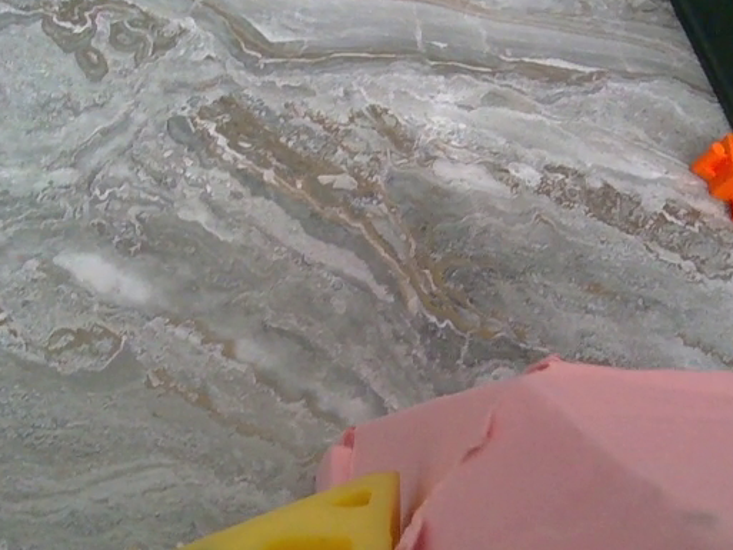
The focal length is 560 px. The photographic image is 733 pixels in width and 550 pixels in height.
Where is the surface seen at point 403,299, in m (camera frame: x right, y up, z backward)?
(0.015, -0.010, -0.220)

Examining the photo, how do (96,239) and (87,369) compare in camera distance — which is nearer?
(87,369)

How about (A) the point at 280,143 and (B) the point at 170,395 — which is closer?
(B) the point at 170,395

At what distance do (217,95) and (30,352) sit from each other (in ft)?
0.42

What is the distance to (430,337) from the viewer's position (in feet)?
0.70

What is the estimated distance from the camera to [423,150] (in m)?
0.26

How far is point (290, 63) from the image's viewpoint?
0.27 metres

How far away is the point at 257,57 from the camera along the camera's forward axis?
264 mm

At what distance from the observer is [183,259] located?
8.17 inches

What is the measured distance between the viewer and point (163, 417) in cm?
18.0

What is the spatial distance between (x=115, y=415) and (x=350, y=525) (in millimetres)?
131

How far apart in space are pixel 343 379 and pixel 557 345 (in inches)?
3.61

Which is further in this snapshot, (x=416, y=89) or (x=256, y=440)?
(x=416, y=89)

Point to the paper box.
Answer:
(657, 507)

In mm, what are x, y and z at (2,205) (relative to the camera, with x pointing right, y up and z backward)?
(-125, 24, -202)

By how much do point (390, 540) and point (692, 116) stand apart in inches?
13.75

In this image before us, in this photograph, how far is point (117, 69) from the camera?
9.53 inches

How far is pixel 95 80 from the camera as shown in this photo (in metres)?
0.24
